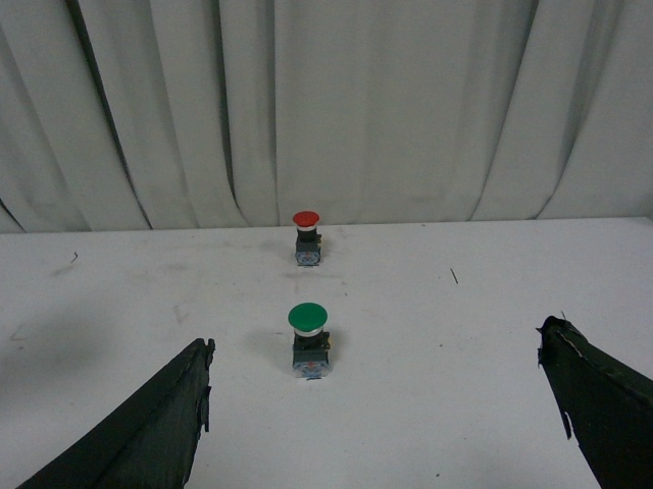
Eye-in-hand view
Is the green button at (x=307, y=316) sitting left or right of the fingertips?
Left
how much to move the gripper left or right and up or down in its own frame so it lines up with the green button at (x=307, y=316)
Left by 2.8 cm, down by 18.2 cm
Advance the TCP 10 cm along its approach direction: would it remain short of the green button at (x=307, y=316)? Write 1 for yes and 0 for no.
1
